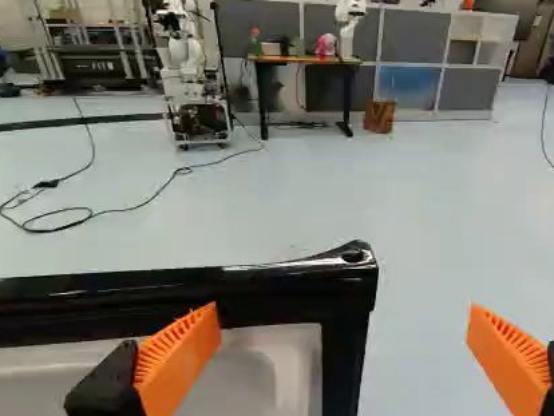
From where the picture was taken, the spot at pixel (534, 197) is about 2.03 m away.
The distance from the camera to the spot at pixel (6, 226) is 2.11 m.
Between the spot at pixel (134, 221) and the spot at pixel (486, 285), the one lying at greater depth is the spot at pixel (134, 221).
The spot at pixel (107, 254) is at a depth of 1.77 m.
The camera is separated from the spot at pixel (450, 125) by 3.86 m.
